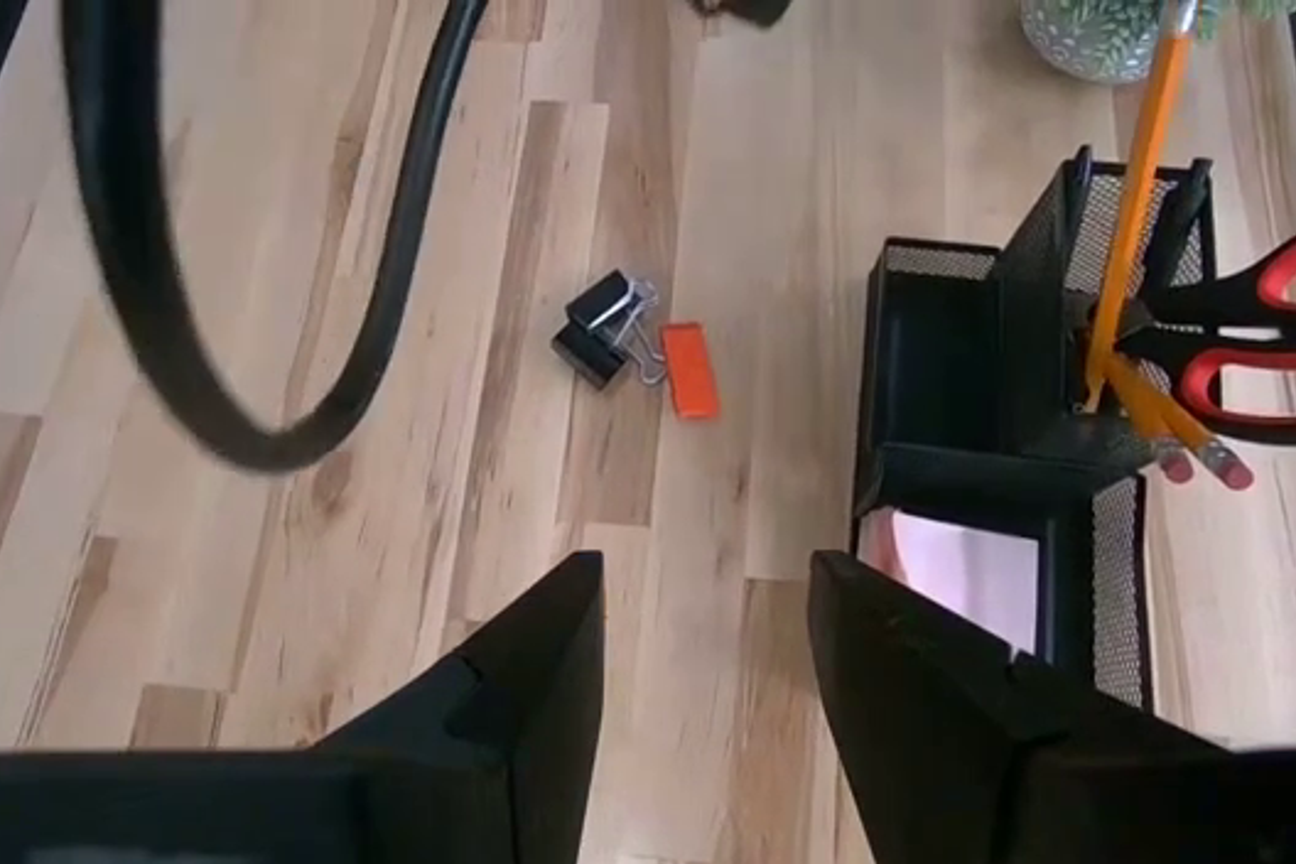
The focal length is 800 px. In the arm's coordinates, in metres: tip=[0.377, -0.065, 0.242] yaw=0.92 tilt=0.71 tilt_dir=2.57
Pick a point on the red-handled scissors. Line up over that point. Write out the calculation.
Red-handled scissors: pixel (1294, 320)
Where the gripper would land: (713, 687)
Error right in the picture ≈ 0.180 m
Error up in the picture ≈ 0.100 m
Picture right, in the arm's axes = (cos(yaw), sin(yaw)) = (cos(0.92), sin(0.92)) = (0.606, 0.796)
Picture up, in the arm's axes = (-sin(yaw), cos(yaw)) = (-0.796, 0.606)
Move = error right × picture right + error up × picture up = 0.180 × (0.606, 0.796) + 0.100 × (-0.796, 0.606) = (0.029, 0.204) m
Goal = tip + move = (0.377, -0.065) + (0.029, 0.204) = (0.406, 0.139) m
Distance to move = √(0.029² + 0.204²) = 0.206 m
Lined up to begin with (within 0.02 m)? 0.206 ≥ 0.02, so no
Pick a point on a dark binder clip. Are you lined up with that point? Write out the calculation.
Dark binder clip: pixel (597, 332)
Where the gripper would land: (713, 687)
Error right in the picture ≈ -0.051 m
Error up in the picture ≈ 0.162 m
Picture right, in the arm's axes = (cos(yaw), sin(yaw)) = (cos(0.92), sin(0.92)) = (0.606, 0.796)
Picture up, in the arm's axes = (-sin(yaw), cos(yaw)) = (-0.796, 0.606)
Move = error right × picture right + error up × picture up = -0.051 × (0.606, 0.796) + 0.162 × (-0.796, 0.606) = (-0.160, 0.058) m
Goal = tip + move = (0.377, -0.065) + (-0.160, 0.058) = (0.217, -0.007) m
Distance to move = √((-0.160)² + 0.058²) = 0.170 m
Lined up (within 0.02 m)? 0.170 ≥ 0.02, so no
